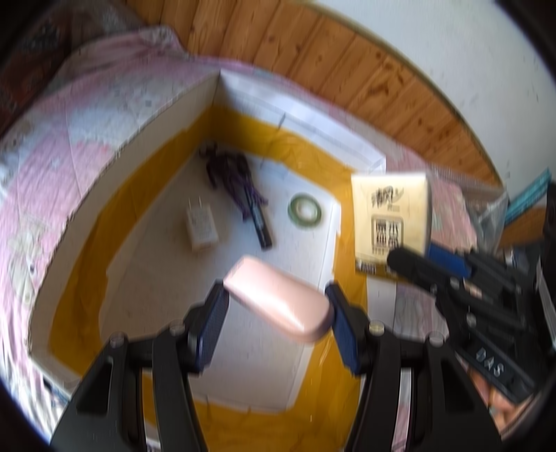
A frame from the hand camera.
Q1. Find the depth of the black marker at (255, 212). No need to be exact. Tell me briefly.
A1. Somewhere near 25 centimeters.

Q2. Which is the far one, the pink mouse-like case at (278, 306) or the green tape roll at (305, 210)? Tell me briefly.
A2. Farther: the green tape roll

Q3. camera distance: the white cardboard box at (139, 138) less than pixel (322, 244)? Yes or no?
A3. yes

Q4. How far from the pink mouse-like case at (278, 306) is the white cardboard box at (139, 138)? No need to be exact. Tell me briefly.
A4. My estimate is 14 centimeters.

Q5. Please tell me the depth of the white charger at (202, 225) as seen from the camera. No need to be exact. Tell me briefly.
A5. Looks like 21 centimeters.

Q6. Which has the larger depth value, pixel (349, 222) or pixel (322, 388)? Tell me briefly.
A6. Pixel (349, 222) is further away.

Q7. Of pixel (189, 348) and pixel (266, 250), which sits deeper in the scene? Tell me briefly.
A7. Pixel (266, 250) is further away.

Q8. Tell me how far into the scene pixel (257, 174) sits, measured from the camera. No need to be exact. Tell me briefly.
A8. Looks like 29 centimeters.

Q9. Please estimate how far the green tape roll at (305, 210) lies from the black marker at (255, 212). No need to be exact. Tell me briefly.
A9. My estimate is 7 centimeters.

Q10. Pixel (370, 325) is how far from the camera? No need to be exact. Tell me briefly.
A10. Looks like 8 centimeters.

